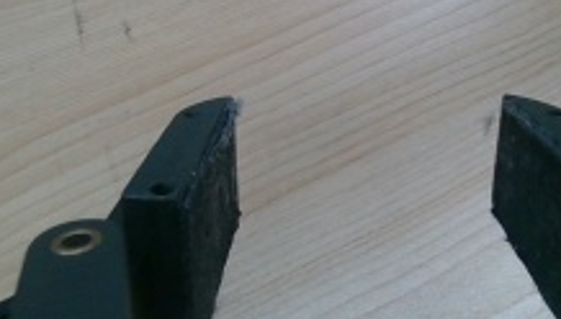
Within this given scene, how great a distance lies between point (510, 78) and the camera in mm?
206

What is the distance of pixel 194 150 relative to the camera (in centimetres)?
8.6

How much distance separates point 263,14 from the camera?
249mm

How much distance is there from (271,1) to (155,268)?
0.197 m

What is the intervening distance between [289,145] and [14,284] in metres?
0.103

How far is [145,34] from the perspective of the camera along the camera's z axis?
254 millimetres

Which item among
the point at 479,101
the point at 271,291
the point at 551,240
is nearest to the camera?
the point at 551,240

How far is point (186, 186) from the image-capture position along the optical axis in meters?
0.077

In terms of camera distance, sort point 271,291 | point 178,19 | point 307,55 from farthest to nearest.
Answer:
point 178,19 → point 307,55 → point 271,291

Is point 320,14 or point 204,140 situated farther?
point 320,14

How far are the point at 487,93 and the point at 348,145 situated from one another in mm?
56

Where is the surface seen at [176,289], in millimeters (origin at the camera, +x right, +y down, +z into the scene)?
(-14, 17, 77)

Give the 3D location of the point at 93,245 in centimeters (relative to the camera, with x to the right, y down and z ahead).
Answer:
(-2.2, 1.0, 7.0)

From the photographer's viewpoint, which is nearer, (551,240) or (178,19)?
(551,240)

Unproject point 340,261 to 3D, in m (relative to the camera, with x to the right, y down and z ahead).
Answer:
(0.019, 0.032, 0.178)

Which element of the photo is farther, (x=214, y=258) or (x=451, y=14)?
(x=451, y=14)

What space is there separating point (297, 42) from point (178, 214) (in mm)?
173

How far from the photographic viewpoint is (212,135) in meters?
0.092

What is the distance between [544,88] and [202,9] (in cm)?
15.3

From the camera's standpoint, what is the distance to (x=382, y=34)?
0.230 m

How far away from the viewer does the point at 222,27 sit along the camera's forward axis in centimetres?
24.8

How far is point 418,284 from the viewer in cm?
17.0
